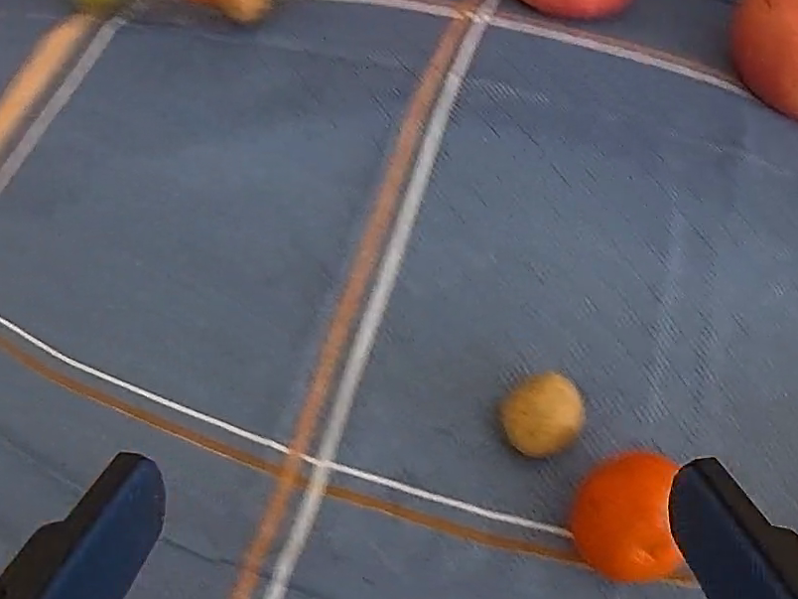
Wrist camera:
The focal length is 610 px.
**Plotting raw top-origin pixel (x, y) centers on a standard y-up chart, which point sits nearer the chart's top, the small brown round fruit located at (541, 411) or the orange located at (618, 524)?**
The orange

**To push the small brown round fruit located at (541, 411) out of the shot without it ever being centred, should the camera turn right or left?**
Left

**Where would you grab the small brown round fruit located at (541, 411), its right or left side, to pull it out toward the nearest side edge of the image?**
Right

